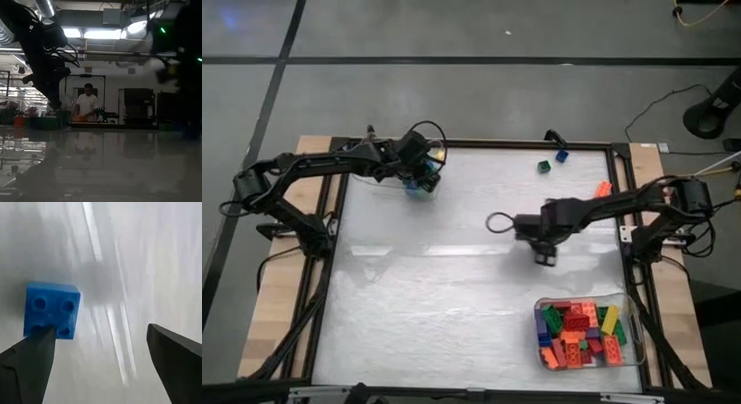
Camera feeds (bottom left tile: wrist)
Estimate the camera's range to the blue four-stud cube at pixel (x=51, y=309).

10.8 cm.

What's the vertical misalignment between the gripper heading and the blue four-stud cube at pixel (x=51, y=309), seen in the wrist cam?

1.4 cm up.

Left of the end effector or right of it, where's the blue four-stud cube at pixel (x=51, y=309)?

Left.

